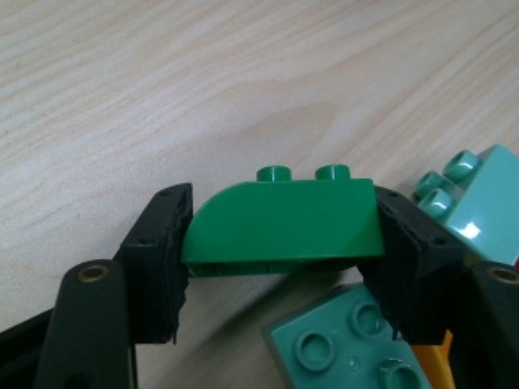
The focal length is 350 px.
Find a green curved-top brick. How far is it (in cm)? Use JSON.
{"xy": [281, 224], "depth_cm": 7.9}
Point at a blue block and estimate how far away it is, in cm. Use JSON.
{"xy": [487, 201], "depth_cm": 9.0}
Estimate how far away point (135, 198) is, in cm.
11.5
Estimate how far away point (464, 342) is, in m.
0.06
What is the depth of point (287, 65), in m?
0.14
